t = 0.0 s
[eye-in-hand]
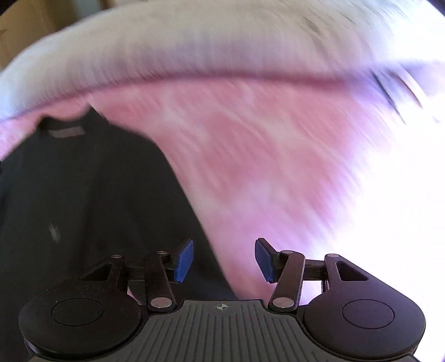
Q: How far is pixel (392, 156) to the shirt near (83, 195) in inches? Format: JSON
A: {"result_in": 17.0}
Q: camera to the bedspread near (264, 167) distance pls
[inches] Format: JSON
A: {"result_in": 9.1}
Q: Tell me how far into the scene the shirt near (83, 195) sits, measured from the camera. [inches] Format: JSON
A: {"result_in": 8.8}
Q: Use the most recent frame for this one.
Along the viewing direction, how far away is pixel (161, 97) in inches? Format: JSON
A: {"result_in": 11.6}
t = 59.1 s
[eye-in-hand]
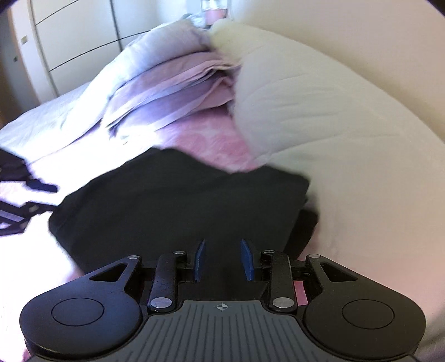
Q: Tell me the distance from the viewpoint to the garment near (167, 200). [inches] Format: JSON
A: {"result_in": 10.5}
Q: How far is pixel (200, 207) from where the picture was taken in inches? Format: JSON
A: {"result_in": 9.9}
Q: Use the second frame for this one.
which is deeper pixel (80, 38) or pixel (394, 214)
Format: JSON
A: {"result": "pixel (80, 38)"}
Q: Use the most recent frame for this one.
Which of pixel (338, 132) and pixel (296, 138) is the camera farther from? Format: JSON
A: {"result": "pixel (296, 138)"}
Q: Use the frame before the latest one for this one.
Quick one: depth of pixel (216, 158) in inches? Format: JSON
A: {"result_in": 9.4}
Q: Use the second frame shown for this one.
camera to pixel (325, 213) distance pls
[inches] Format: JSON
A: {"result_in": 10.0}
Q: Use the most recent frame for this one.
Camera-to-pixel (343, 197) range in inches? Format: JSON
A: {"result_in": 8.9}
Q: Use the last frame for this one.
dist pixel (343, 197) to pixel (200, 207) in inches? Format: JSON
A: {"result_in": 7.1}
